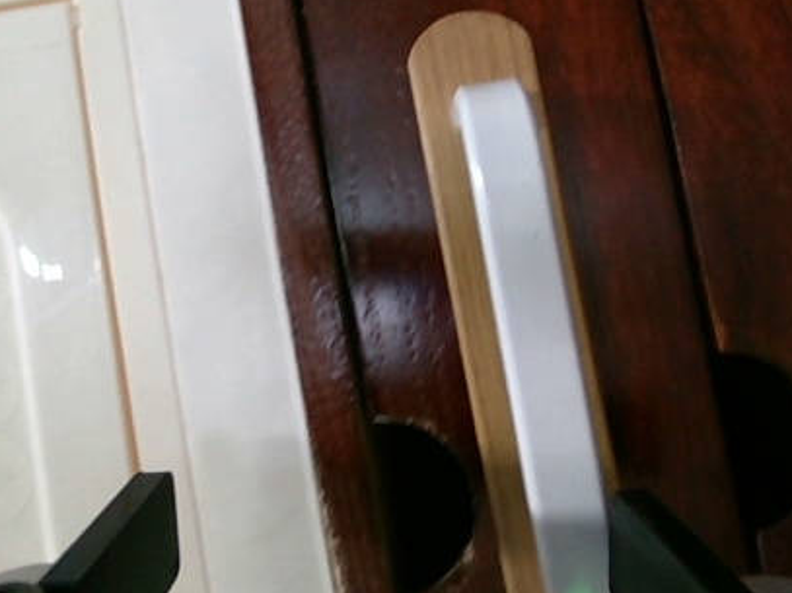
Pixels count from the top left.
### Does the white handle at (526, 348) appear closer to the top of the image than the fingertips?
Yes.

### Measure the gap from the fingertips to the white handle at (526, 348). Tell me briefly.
It's 4.1 cm.

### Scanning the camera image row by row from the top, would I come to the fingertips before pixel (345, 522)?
Yes.

